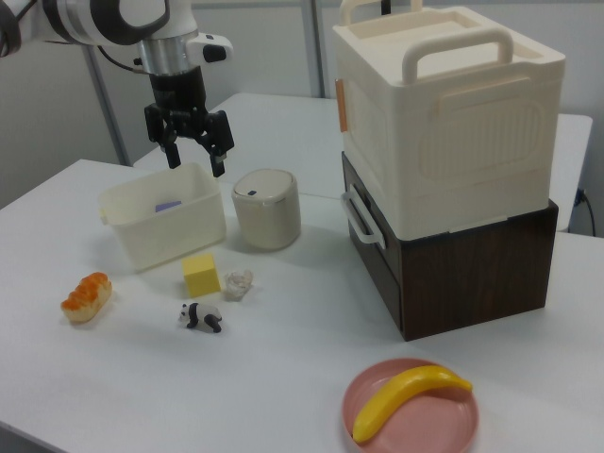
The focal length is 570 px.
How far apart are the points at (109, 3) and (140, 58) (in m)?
0.139
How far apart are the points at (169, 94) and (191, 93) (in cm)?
3.1
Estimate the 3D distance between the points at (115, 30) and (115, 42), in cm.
1.9
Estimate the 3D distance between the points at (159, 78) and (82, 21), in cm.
15.0
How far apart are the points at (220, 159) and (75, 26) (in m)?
0.272
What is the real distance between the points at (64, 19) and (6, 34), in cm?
7.0
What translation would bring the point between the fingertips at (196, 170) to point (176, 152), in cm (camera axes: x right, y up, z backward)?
-3.6, 3.1, -1.4
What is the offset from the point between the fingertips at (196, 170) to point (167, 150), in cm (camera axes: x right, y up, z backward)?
-4.6, 3.1, 0.4
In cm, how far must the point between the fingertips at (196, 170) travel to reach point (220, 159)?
6.3
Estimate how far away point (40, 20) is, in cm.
72.5
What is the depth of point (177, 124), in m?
0.872
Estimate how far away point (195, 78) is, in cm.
82.4
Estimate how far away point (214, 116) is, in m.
0.832
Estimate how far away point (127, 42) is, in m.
0.716
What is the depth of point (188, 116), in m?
0.853
